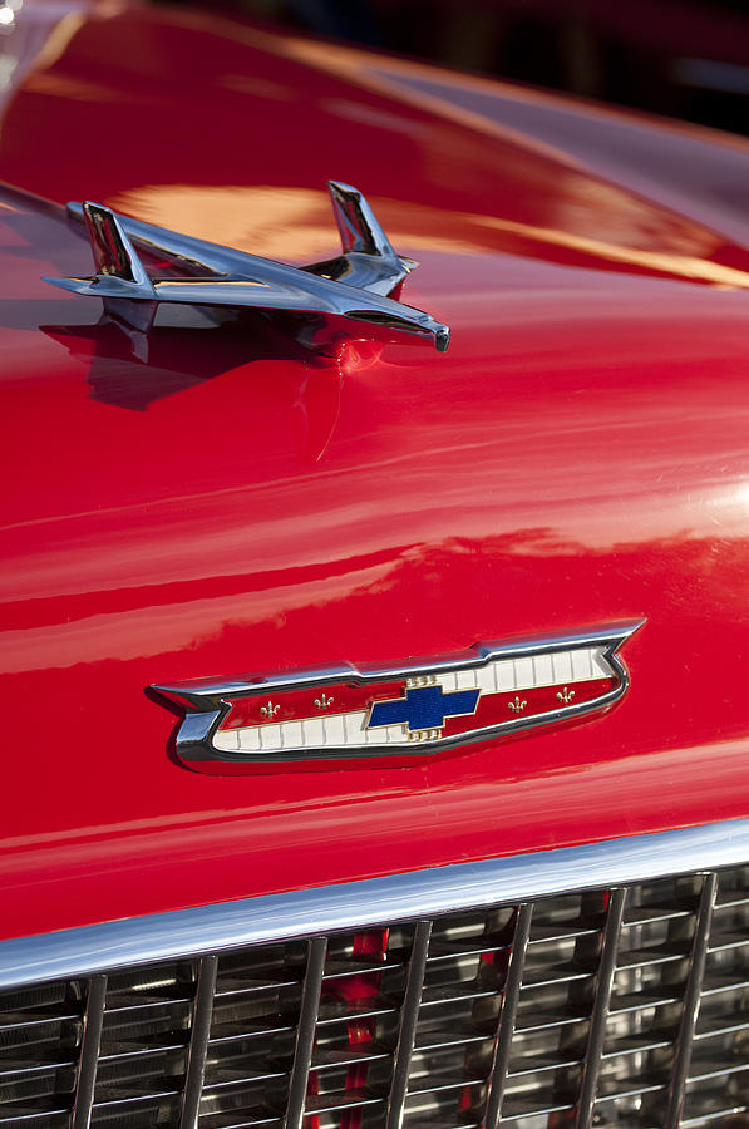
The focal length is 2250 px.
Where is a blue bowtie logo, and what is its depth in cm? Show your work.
Location: (423, 708)
Edge pixels: (369, 716), (477, 699)
Span in pixels = sqrt((477 - 369)**2 + (716 - 699)**2) = 109 px
Physical span ~ 6.0 cm
Distance from the camera = focal length * physical span / span in pixels = 2250 * 6.0 / 109 = 123.9 cm
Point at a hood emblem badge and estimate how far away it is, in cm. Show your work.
Location: (400, 701)
Edge pixels: (178, 735), (626, 671)
Span in pixels = sqrt((626 - 178)**2 + (735 - 671)**2) = 453 px
Physical span ~ 24.6 cm
Distance from the camera = focal length * physical span / span in pixels = 2250 * 24.6 / 453 = 122.2 cm
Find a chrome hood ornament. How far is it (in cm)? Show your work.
Location: (256, 275)
Edge pixels: (45, 279), (448, 331)
Span in pixels = sqrt((448 - 45)**2 + (331 - 279)**2) = 406 px
Physical span ~ 22.6 cm
Distance from the camera = focal length * physical span / span in pixels = 2250 * 22.6 / 406 = 125.2 cm
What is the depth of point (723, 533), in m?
1.307
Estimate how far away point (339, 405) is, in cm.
124.9
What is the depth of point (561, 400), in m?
1.295
